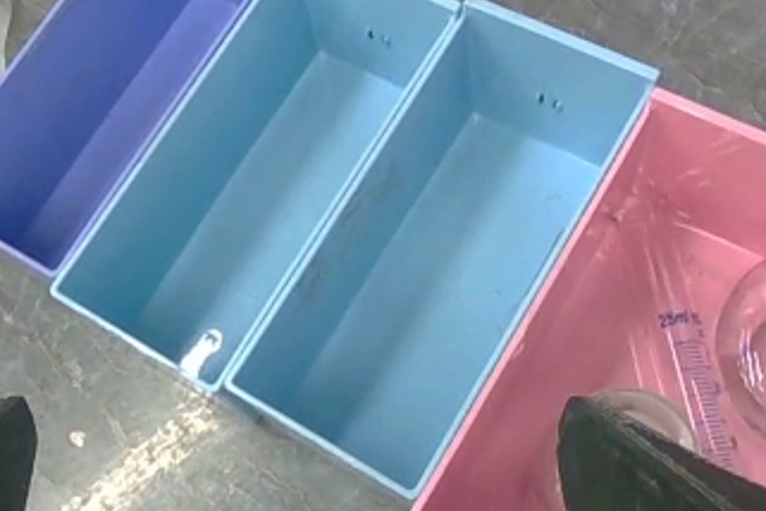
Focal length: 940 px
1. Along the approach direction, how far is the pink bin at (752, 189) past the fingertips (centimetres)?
15.9 centimetres
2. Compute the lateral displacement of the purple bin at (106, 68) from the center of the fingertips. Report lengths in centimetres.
8.5 centimetres to the left
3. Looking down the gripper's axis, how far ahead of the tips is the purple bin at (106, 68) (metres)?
0.268 metres
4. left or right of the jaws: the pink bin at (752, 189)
Right
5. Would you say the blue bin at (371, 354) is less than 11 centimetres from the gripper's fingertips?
Nope
